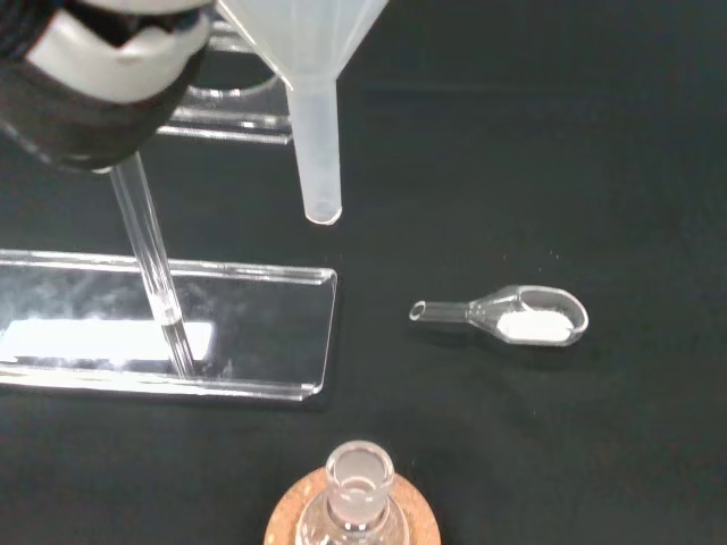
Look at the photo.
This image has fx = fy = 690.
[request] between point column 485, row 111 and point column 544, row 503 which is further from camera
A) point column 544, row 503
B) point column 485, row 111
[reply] B
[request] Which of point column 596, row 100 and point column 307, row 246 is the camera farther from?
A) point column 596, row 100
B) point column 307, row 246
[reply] A
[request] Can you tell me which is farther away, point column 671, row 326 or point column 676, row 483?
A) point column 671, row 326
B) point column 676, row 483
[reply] A
